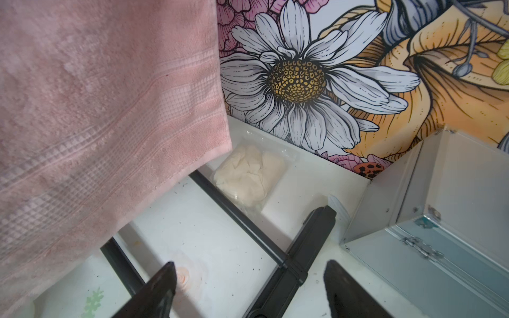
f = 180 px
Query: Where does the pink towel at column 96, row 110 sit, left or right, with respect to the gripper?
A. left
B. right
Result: A
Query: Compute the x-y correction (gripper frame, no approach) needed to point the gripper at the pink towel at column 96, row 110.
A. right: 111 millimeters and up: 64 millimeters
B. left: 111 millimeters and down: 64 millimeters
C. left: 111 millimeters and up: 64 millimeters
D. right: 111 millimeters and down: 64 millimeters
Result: C
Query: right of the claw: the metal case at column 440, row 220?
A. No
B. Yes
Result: B
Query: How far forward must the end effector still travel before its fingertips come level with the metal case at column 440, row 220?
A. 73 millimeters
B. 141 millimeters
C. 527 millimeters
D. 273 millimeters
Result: A
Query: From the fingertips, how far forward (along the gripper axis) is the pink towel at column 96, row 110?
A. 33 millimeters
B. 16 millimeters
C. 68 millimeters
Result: C
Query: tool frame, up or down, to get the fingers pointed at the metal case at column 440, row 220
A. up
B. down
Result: B
